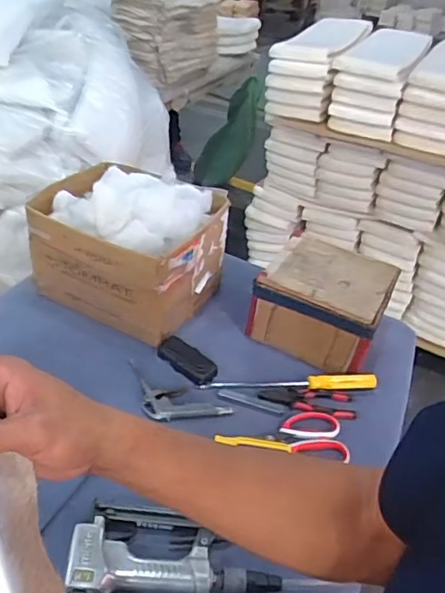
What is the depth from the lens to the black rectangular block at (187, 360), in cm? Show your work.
Edge pixels: (161, 341), (213, 380)
Real size parallel to the image plane ≈ 11.3 cm
Size in pixels = √((213 − 161)² + (380 − 341)²) = 65 px
Focal length ≈ 540 px
Depth = focal length × real size / size in pixels = 540 × 11.3 / 65 = 93.9 cm
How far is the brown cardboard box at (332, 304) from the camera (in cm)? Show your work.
Edge pixels: (255, 278), (377, 328)
Real size parallel to the image plane ≈ 24.7 cm
Size in pixels = √((377 − 255)² + (328 − 278)²) = 132 px
Depth = focal length × real size / size in pixels = 540 × 24.7 / 132 = 101.0 cm
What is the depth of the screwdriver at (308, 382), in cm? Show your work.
Edge pixels: (201, 384), (377, 383)
Real size parallel to the image plane ≈ 29.4 cm
Size in pixels = √((377 − 201)² + (384 − 383)²) = 176 px
Depth = focal length × real size / size in pixels = 540 × 29.4 / 176 = 90.2 cm
